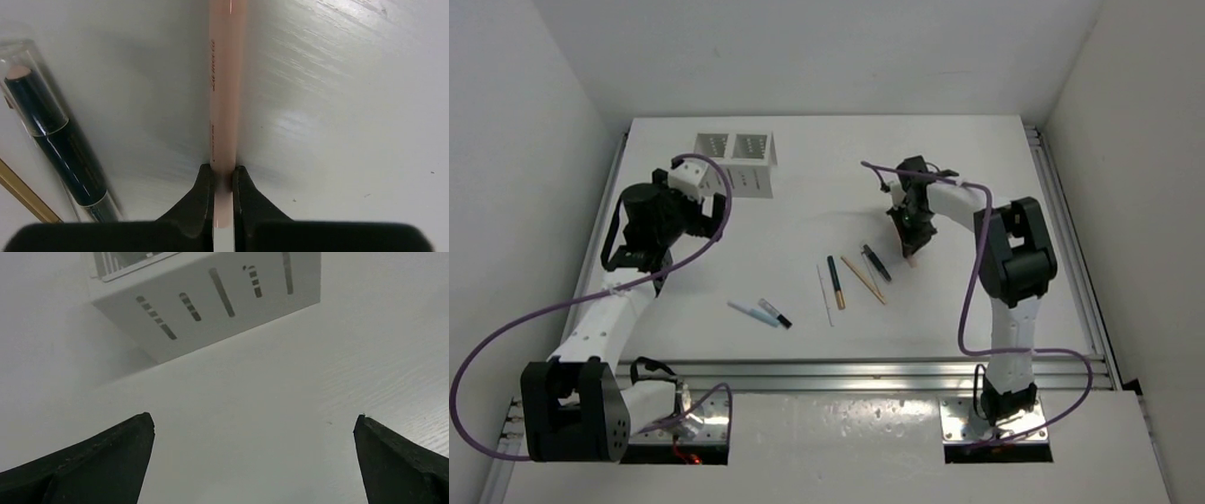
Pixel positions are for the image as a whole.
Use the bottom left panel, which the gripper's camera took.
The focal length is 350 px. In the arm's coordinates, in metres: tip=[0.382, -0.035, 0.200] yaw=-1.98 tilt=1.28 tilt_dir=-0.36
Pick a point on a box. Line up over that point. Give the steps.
Box: pixel (221, 288)
Spot straight below the gripper: (296, 480)
Gap right in the image ≈ -0.049 m
Gap up in the image ≈ 0.150 m
Image right, in the arm's axes = (cos(yaw), sin(yaw)) = (cos(-1.98), sin(-1.98)) = (-0.398, -0.917)
Image up, in the arm's axes = (-sin(yaw), cos(yaw)) = (0.917, -0.398)
Move = gap right × image right + gap up × image up = -0.049 × (-0.398, -0.917) + 0.150 × (0.917, -0.398) = (0.157, -0.015) m
Target = tip + move = (0.382, -0.035) + (0.157, -0.015) = (0.539, -0.050) m
Length of the move = √(0.157² + (-0.015)²) = 0.158 m
Lined up before the move (within 0.02 m)? 0.158 ≥ 0.02, so no
